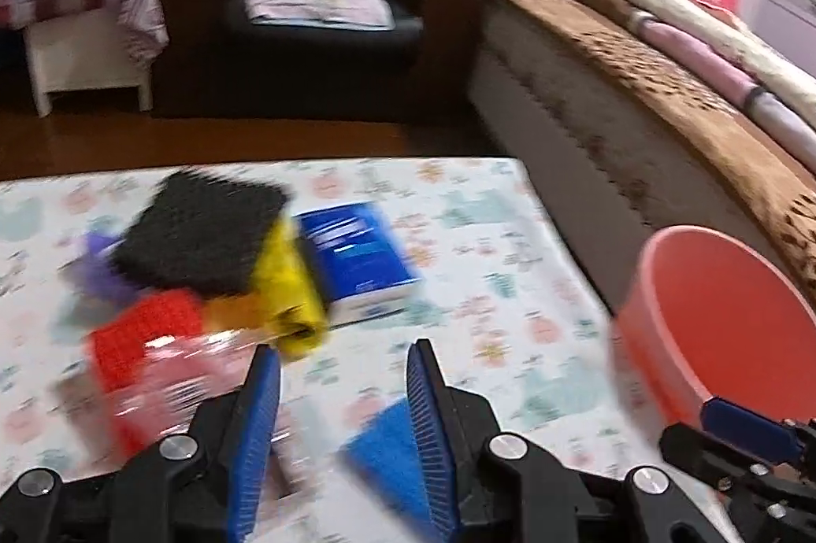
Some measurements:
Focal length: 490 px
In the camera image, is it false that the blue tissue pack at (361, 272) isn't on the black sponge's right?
Yes
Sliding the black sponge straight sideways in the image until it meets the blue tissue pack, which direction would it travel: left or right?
Right
